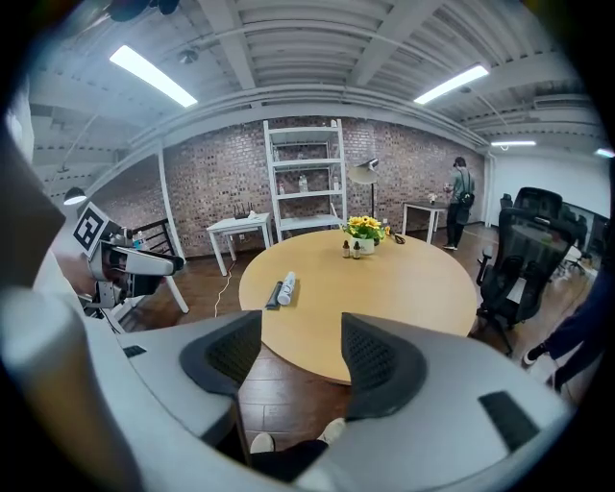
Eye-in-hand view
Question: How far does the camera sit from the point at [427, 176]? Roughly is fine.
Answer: 251 cm.

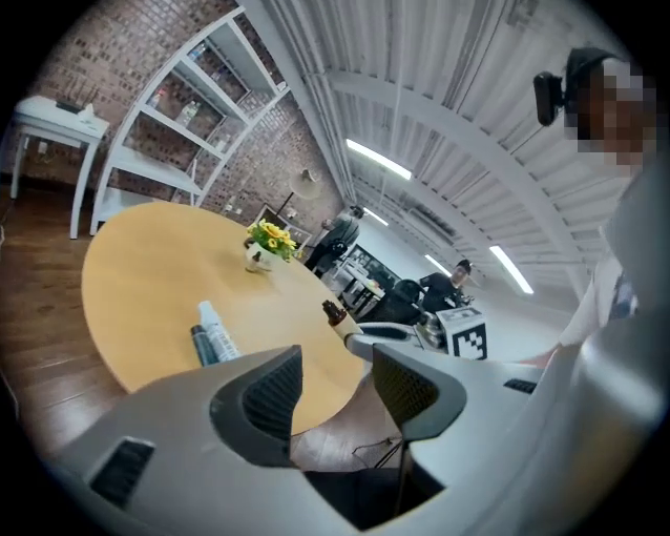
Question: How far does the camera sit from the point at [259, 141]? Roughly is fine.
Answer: 187 cm.

